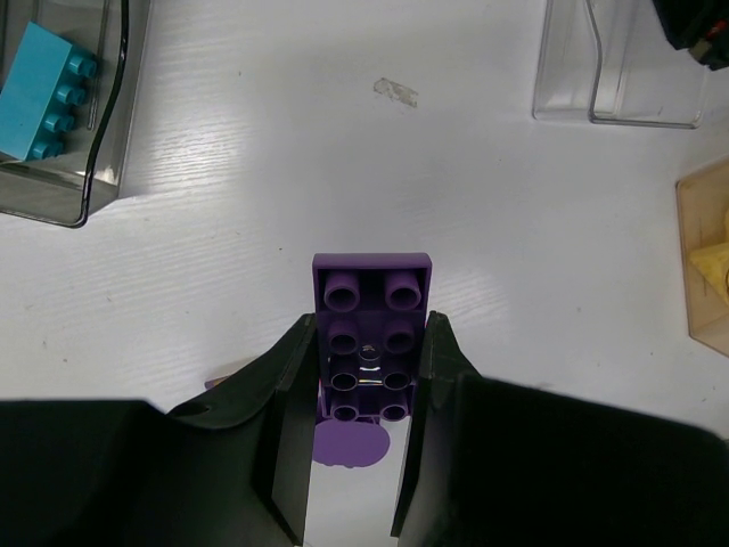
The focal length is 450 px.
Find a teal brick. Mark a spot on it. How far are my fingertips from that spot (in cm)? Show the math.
Where the fingertips would meet: pixel (346, 327), depth ≈ 14.9 cm
Teal brick: pixel (51, 91), depth ≈ 21.6 cm
Ahead = object depth − fingertip depth = 21.6 − 14.9 = 6.7 cm
Right of the fingertips ≈ -14.7 cm
Down from the fingertips ≈ -10.8 cm
Total distance = √(ahead² + right² + down²) = √(6.7² + (-14.7)² + (-10.8)²) = 19.4 cm
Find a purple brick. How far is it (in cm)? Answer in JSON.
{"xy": [373, 285], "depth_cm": 12.3}
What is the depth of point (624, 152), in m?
0.33
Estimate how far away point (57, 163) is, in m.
0.26
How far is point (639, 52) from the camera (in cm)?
31.1
